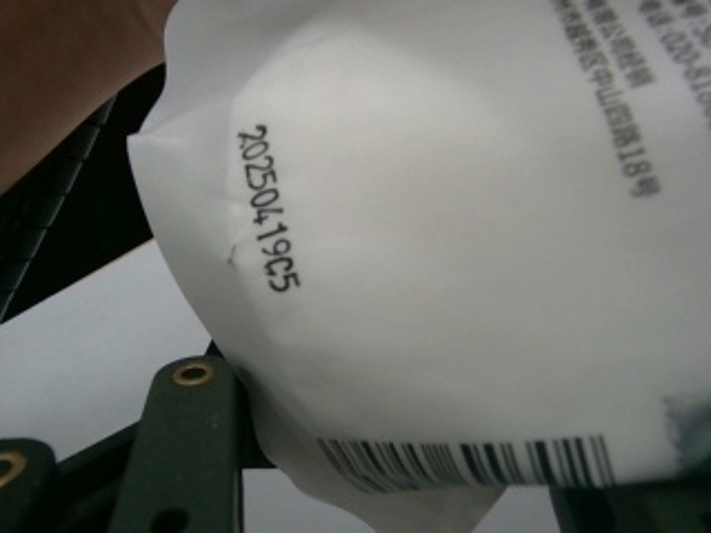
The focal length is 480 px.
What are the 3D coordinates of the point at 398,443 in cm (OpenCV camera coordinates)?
(0.6, 2.5, 6.8)

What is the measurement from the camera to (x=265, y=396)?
0.079 meters

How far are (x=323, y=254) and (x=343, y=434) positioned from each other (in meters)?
0.027

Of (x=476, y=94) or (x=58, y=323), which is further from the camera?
(x=58, y=323)

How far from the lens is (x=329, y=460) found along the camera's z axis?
0.078 m

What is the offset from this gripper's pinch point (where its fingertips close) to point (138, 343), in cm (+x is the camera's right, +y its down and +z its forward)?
(-14.1, 4.2, 18.7)

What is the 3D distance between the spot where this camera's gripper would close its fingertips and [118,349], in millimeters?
247

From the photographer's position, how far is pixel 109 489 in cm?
7.0

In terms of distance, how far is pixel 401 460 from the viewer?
7.0 cm

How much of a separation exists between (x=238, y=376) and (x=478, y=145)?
53mm

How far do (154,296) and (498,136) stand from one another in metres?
0.325

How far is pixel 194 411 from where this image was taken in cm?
7.0

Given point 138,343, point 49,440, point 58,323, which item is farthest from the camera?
point 58,323

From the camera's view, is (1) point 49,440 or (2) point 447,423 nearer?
(2) point 447,423

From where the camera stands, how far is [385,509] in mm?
85

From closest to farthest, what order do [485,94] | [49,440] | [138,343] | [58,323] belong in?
[485,94] < [49,440] < [138,343] < [58,323]

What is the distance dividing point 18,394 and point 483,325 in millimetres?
329

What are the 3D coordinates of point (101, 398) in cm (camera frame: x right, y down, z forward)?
(-14.5, 7.5, 26.6)

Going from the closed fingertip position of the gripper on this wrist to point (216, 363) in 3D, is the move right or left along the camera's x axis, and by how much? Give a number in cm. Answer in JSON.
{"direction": "left", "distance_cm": 2.7}

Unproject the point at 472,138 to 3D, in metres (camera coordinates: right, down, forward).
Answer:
(0.015, -0.016, 0.062)

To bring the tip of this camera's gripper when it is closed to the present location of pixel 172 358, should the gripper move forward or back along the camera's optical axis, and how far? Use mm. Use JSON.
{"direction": "forward", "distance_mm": 166}

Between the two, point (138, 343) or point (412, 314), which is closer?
point (412, 314)

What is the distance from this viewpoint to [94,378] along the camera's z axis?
0.924 feet

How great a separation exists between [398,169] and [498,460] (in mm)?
40

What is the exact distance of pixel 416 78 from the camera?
0.065 meters

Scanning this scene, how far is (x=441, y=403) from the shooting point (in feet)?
0.209
